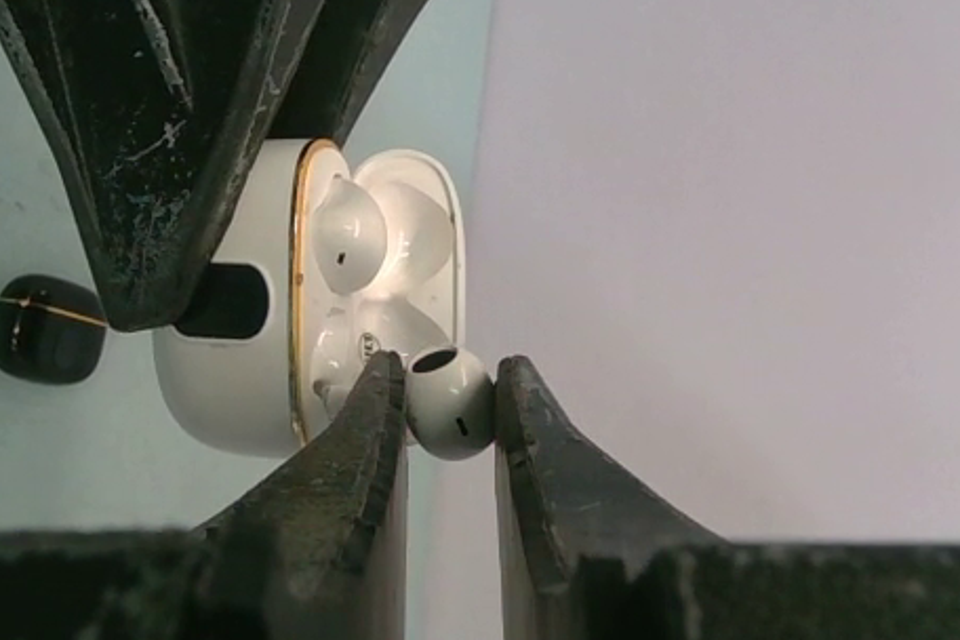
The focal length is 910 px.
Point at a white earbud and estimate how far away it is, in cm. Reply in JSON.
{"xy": [445, 375], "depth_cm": 13.5}
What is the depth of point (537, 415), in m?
0.111
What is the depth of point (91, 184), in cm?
14.3
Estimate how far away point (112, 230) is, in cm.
14.3
